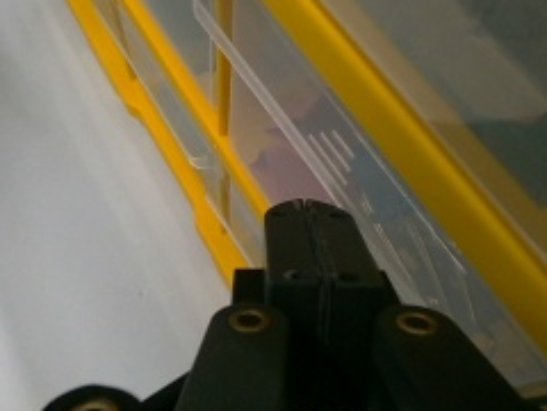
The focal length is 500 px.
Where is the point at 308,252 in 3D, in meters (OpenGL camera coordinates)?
(0.006, -0.009, -0.091)

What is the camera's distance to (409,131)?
83mm

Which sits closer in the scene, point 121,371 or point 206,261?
point 121,371

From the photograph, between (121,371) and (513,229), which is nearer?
(513,229)

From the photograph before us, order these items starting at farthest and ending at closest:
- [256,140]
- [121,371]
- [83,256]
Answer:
[83,256] > [121,371] > [256,140]

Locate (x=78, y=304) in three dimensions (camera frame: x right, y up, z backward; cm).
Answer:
(-11.0, -5.6, -27.3)

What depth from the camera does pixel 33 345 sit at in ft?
0.857

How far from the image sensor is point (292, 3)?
0.094m

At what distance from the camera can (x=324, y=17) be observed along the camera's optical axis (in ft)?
0.295

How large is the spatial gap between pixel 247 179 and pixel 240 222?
1.79 inches

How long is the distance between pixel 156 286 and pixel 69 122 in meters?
0.131

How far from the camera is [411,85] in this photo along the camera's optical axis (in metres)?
0.083

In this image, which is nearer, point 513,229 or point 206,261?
point 513,229

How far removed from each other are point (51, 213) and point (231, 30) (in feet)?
0.677

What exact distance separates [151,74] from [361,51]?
0.611 feet

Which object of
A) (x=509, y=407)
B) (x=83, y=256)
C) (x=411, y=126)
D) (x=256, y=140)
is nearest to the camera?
(x=509, y=407)

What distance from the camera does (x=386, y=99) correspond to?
84mm

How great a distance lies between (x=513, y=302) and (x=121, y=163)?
0.902 feet

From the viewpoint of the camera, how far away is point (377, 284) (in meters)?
0.080

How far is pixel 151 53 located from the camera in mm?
221

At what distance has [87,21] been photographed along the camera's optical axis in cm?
33.3

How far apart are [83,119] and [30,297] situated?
123mm

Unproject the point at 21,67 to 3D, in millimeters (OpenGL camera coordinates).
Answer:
(-178, 98, -341)
